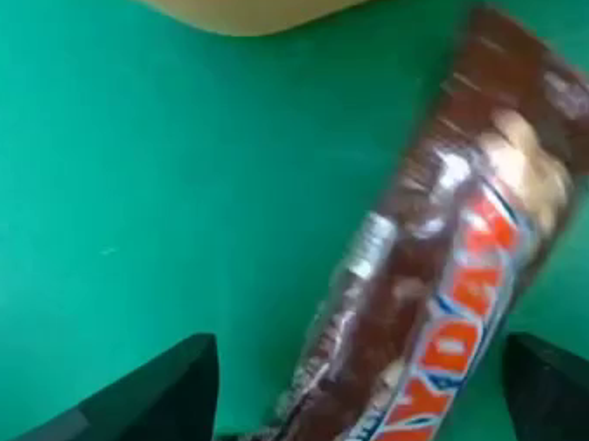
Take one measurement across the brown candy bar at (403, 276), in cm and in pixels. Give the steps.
Actual span: about 2.6 cm
Opposite edges: (353, 249), (496, 327)
Span in pixels = sqrt((496 - 353)^2 + (327 - 249)^2) = 163 px
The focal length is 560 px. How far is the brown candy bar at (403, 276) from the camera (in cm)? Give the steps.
Depth = focal length * actual span / span in pixels = 560 * 2.6 / 163 = 8.9 cm
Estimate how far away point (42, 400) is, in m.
0.13
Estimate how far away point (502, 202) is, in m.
0.08
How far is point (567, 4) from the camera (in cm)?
10.6
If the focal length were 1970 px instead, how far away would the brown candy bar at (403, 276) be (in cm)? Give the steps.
Depth = focal length * actual span / span in pixels = 1970 * 2.6 / 163 = 31.4 cm
